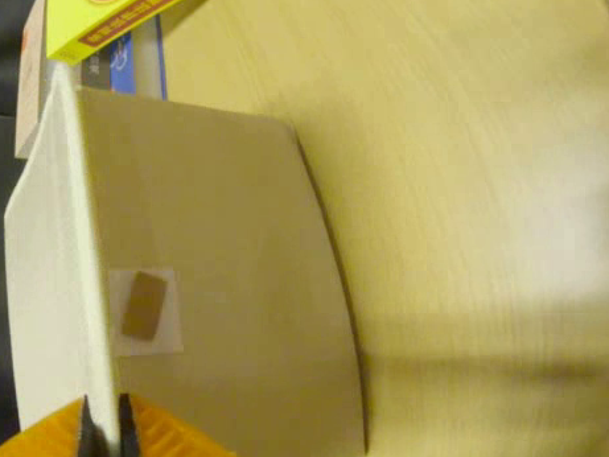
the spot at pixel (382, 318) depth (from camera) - 25.8cm.
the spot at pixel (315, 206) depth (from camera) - 26.8cm.
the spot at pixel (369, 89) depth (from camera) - 26.8cm.
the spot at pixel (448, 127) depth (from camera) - 23.1cm.
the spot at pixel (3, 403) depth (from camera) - 75.4cm.
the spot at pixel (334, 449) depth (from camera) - 21.4cm.
